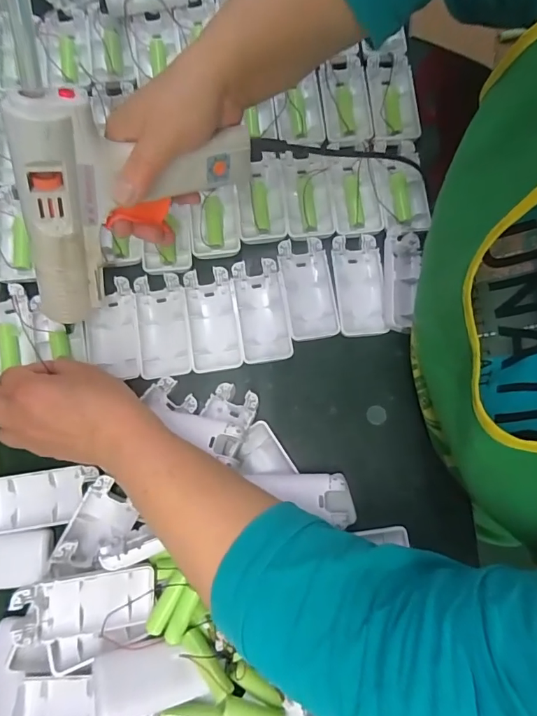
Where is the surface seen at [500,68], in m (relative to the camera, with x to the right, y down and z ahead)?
(0.135, -0.168, 0.255)

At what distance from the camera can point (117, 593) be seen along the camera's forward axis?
13.52 inches

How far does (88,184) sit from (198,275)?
139 millimetres

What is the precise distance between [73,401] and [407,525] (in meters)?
0.285

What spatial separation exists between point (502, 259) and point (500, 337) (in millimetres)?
46

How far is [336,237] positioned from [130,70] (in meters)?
0.277

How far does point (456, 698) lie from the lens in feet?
0.634

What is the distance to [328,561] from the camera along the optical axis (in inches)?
9.76

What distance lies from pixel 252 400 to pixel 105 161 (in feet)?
0.689

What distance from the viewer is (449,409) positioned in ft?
0.904

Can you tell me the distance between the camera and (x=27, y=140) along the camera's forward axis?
0.260m

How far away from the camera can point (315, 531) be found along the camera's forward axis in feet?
0.891

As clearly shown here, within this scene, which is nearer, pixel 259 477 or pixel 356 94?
pixel 259 477

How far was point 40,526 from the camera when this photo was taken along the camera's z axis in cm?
36.5

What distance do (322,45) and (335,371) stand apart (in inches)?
10.05

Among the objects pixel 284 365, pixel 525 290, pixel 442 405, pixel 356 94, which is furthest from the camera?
pixel 356 94

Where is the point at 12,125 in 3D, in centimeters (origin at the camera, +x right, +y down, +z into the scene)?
(-14.7, -13.4, 25.3)

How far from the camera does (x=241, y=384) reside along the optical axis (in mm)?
399

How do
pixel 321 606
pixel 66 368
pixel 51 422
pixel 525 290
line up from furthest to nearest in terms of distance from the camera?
pixel 66 368 > pixel 51 422 > pixel 525 290 > pixel 321 606

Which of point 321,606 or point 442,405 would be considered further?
point 442,405

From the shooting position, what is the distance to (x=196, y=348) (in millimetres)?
401

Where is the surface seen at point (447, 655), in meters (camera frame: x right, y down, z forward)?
(0.081, 0.135, 0.200)

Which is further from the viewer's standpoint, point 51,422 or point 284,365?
point 284,365
